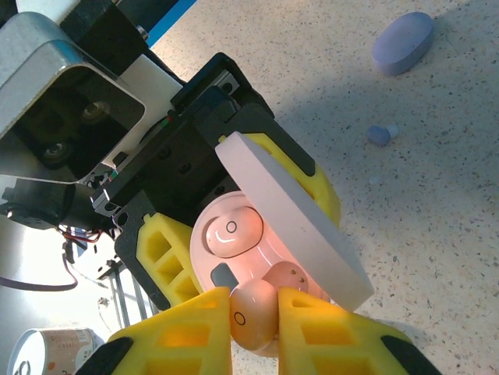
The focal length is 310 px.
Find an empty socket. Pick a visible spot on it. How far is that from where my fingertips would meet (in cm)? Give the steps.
Where the fingertips would meet: pixel (255, 304), depth ≈ 9.3 cm
Empty socket: pixel (287, 276), depth ≈ 9.8 cm
Ahead = object depth - fingertip depth = 9.8 - 9.3 = 0.5 cm
Right of the fingertips ≈ 1.0 cm
Down from the fingertips ≈ -0.7 cm
Distance = √(ahead² + right² + down²) = √(0.5² + 1.0² + (-0.7)²) = 1.3 cm
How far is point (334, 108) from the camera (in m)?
0.327
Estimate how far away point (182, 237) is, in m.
0.124
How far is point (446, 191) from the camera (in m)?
0.250
